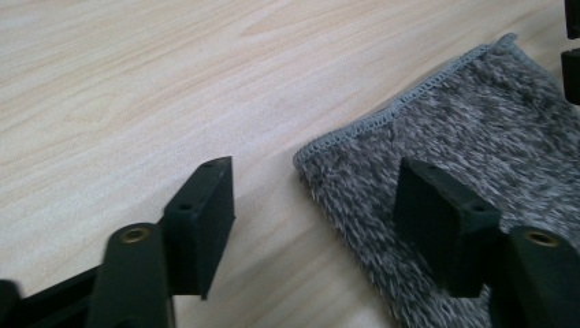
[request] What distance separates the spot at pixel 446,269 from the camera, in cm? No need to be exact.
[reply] Looks like 7cm.
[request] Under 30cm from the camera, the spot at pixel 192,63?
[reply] yes
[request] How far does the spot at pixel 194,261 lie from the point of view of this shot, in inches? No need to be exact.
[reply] Around 3in.
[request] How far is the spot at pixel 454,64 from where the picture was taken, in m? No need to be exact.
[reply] It's roughly 0.15m from the lens.
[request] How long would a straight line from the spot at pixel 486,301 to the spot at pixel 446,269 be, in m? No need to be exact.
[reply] 0.03m
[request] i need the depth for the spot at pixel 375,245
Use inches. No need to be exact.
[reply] It's 4in away.
